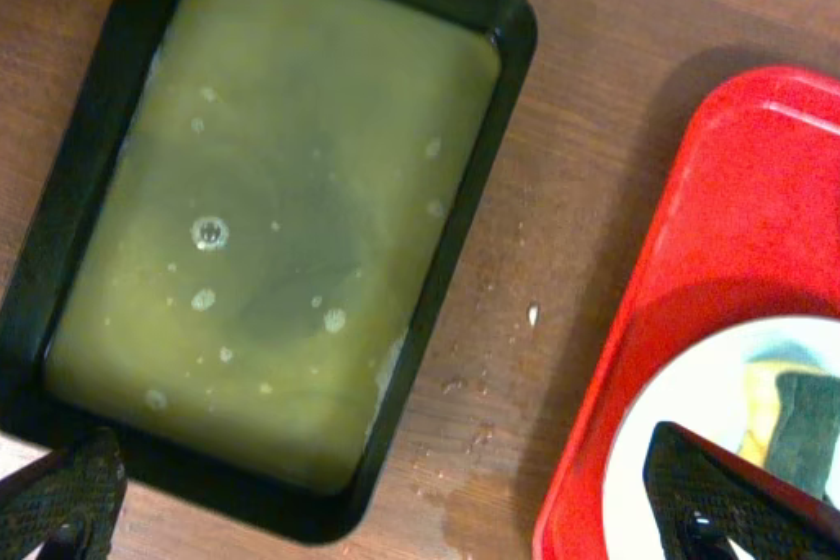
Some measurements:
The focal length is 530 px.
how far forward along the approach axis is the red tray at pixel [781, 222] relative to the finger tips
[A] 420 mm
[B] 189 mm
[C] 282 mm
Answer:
[B] 189 mm
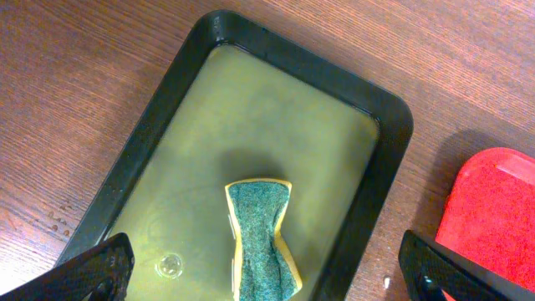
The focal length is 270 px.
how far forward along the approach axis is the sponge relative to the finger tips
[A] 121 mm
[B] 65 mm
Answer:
[B] 65 mm
